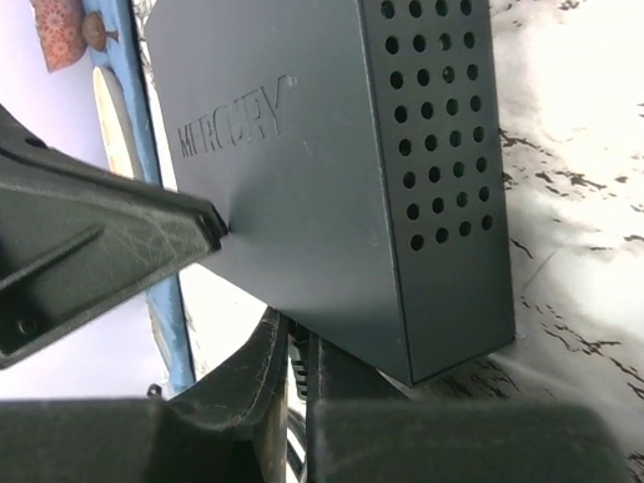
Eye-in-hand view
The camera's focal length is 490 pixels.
point-to-point distance the spot at <360, 73>–the spot at <191, 80> (mm): 92
the spot at <548, 30> depth (mm): 71
the spot at <548, 30>–the spot at <456, 140> distance (mm): 20
the spot at <8, 275> depth value (mm): 161
the spot at <191, 80> or the spot at <261, 63> in front: spot at <261, 63>
3D dist the spot at <477, 34> to the spot at <8, 275> (mm): 159
viewer distance to the spot at <360, 73> (mm): 73
